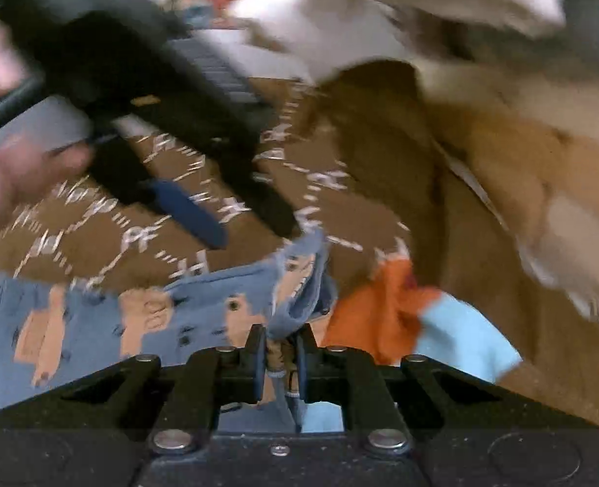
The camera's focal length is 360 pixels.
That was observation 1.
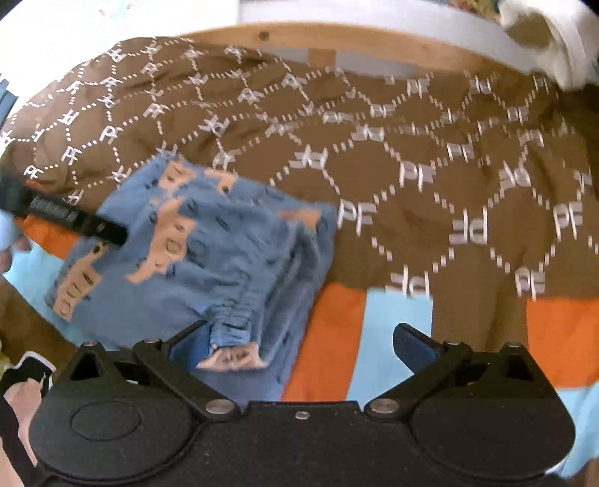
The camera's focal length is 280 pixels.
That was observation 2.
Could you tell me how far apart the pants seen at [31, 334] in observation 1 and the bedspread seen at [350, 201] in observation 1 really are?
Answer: I get 274 millimetres.
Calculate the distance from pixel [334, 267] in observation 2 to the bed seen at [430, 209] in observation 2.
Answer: It's about 95 millimetres.
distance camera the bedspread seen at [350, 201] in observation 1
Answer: The bedspread seen at [350, 201] in observation 1 sits about 286 millimetres away.
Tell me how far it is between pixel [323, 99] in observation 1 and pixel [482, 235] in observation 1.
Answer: They're about 263 millimetres apart.
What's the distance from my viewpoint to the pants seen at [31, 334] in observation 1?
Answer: Roughly 221 millimetres.
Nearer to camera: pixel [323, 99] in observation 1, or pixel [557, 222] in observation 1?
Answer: Pretty sure it's pixel [557, 222] in observation 1.
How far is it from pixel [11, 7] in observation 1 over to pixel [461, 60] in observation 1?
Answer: Estimated: 546 millimetres.
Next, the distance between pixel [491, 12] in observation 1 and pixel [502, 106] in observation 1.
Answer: 215 millimetres or so.
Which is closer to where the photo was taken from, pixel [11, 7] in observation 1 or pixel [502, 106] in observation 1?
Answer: I'd say pixel [11, 7] in observation 1.
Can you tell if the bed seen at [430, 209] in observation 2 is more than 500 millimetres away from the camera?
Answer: no
